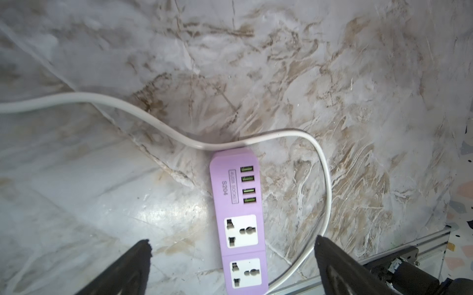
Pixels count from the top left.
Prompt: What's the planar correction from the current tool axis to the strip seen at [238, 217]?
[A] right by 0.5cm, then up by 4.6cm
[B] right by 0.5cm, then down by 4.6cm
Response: B

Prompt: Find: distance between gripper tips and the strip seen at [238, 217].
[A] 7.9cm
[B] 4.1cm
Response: A

